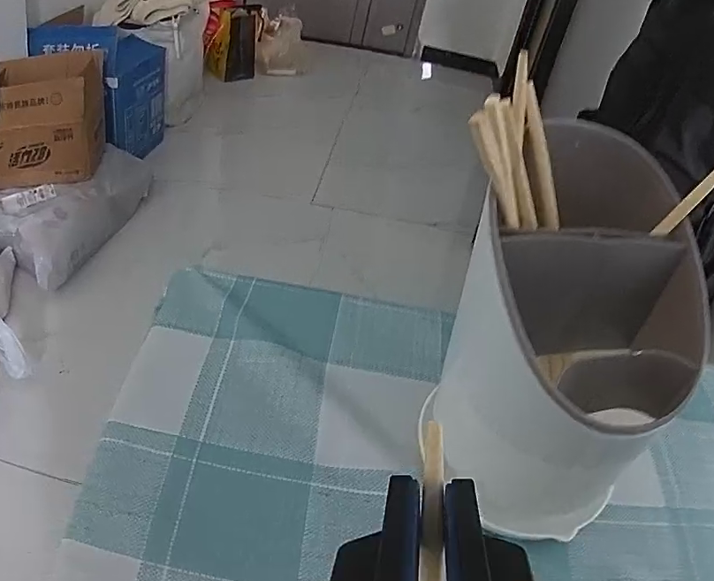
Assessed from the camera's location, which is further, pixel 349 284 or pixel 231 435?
pixel 349 284

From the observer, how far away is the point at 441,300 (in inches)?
41.65

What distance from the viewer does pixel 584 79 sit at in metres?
1.125

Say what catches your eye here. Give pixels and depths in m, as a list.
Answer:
- black backpack [710,105]: 0.390 m
- checked worktop [251,450]: 0.271 m
- utensil holder [569,378]: 0.194 m

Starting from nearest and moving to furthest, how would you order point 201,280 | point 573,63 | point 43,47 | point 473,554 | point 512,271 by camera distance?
point 473,554
point 512,271
point 201,280
point 43,47
point 573,63

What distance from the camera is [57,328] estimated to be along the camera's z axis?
2.797 feet

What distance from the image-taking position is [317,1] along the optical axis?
88.86 inches

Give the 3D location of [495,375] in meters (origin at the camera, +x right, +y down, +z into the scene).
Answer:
(0.053, 0.032, 0.202)

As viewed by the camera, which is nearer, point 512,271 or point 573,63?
point 512,271

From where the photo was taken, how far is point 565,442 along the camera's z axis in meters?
0.192

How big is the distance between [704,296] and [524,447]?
0.111 metres

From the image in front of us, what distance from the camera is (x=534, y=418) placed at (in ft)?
0.633

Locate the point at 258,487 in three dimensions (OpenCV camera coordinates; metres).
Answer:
(-0.051, 0.096, 0.255)

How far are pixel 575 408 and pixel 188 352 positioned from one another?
0.224m

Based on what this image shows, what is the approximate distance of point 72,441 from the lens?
700mm

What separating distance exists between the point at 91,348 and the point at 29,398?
0.456 ft

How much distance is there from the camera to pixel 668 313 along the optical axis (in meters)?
0.231

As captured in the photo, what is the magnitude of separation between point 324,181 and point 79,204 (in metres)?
0.610
